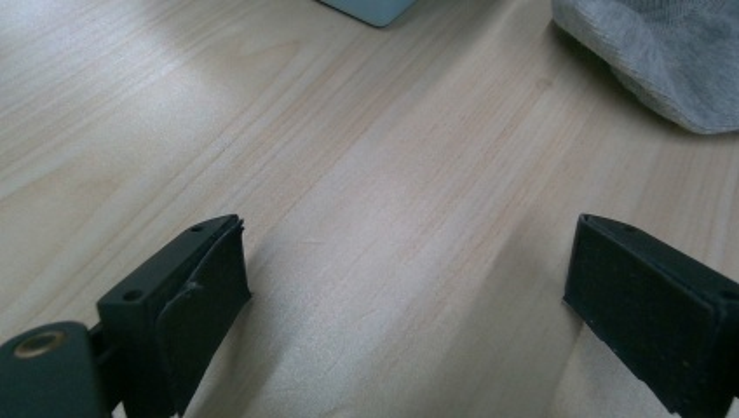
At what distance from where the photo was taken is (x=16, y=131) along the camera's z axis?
123mm

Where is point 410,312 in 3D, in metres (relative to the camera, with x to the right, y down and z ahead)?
(0.011, 0.027, 0.100)

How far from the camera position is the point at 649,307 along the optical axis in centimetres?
6.7

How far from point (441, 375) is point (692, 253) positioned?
8.2cm

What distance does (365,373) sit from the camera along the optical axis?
93mm

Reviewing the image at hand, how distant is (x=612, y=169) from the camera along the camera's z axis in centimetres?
12.1

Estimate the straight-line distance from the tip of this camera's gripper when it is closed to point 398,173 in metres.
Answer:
0.020

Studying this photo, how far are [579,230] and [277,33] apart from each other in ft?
0.416

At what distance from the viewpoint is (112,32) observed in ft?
0.474

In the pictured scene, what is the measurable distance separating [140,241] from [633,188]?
0.149m

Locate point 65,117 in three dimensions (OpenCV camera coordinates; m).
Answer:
(-0.102, -0.031, 0.125)

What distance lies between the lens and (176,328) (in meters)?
0.062

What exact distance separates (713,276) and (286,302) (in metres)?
0.088

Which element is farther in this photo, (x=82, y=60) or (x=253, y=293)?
(x=82, y=60)

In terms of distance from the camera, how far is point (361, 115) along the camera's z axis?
0.423ft

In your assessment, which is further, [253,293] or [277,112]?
[277,112]

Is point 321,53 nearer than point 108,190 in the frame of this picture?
No

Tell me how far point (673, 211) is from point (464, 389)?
85mm

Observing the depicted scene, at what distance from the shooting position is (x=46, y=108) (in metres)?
0.127

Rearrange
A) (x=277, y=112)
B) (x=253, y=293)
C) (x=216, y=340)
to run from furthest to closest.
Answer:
(x=277, y=112) > (x=253, y=293) > (x=216, y=340)

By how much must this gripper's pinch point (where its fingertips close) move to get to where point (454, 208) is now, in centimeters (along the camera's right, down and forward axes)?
(1.6, -0.8, 0.0)

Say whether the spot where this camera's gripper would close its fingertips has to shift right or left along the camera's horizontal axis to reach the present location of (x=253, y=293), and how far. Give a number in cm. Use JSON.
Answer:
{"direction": "left", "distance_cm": 4.1}

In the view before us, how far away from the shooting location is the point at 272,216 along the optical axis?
0.111 metres

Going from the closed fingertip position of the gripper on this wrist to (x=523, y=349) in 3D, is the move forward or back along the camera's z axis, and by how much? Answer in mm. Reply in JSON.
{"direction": "back", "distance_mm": 18}

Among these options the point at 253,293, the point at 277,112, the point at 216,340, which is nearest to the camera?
the point at 216,340

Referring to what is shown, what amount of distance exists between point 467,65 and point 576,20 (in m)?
0.037

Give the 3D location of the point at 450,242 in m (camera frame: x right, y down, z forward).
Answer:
(0.023, 0.010, 0.109)
